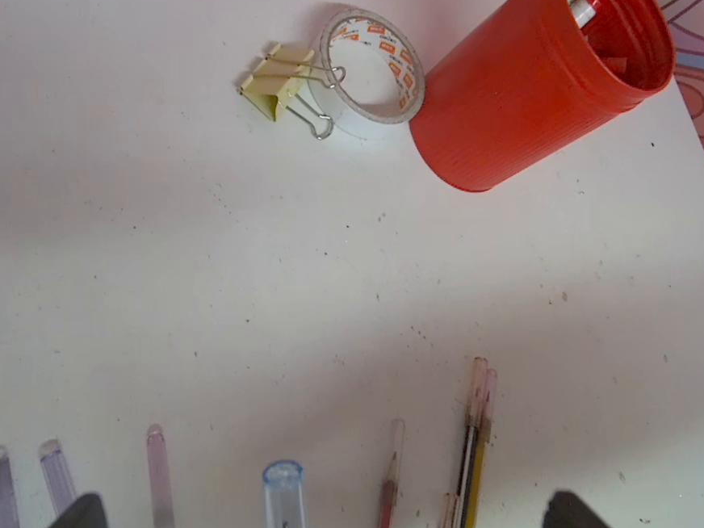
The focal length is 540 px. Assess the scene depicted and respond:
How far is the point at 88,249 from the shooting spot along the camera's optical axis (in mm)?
292

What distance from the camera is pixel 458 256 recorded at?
16.68 inches

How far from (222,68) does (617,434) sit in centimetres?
40.7

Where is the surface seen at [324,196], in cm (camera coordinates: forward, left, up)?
(37.7, 2.0, 4.5)

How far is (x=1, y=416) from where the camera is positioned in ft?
0.841

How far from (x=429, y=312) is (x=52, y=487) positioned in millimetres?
251

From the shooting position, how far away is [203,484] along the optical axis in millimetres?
295

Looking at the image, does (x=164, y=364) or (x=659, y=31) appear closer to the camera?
(x=164, y=364)

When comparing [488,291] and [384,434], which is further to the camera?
[488,291]

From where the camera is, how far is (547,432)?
42.4cm

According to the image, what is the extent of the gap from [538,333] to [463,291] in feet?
0.252

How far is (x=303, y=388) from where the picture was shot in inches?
13.22

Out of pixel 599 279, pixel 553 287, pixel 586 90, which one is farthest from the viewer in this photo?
pixel 599 279

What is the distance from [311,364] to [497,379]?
0.494ft

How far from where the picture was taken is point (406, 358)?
37.8 cm

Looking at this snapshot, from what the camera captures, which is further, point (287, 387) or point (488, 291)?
point (488, 291)

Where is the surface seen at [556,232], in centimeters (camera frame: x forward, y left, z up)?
(48.8, -18.0, 2.7)

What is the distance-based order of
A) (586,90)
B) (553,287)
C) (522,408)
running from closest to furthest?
(586,90)
(522,408)
(553,287)

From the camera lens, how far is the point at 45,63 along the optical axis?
304 millimetres

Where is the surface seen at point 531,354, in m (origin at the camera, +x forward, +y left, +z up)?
(0.436, -0.139, -0.064)

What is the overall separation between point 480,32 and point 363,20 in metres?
0.094

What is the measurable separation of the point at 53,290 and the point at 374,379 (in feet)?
0.651

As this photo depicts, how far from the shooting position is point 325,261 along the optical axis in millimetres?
366
